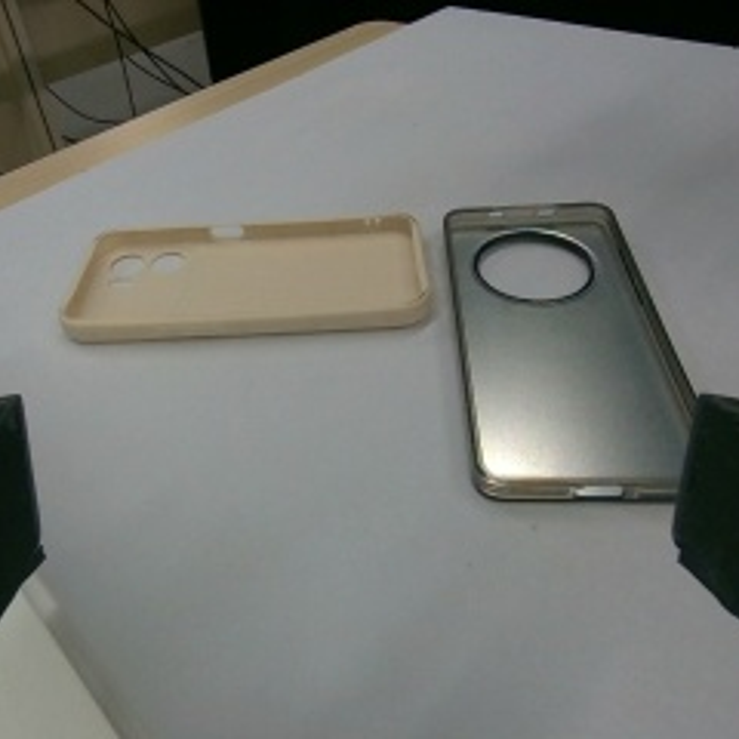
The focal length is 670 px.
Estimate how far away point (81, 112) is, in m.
2.162
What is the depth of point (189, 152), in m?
0.442
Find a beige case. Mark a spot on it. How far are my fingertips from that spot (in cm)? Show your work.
Where the fingertips would meet: pixel (357, 413), depth ≈ 11.4 cm
Beige case: pixel (303, 275), depth ≈ 32.4 cm
Ahead = object depth - fingertip depth = 32.4 - 11.4 = 21.0 cm
Right of the fingertips ≈ -0.8 cm
Down from the fingertips ≈ -5.3 cm
Distance = sqrt(ahead^2 + right^2 + down^2) = sqrt(21.0^2 + (-0.8)^2 + (-5.3)^2) = 21.7 cm
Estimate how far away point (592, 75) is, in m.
0.471
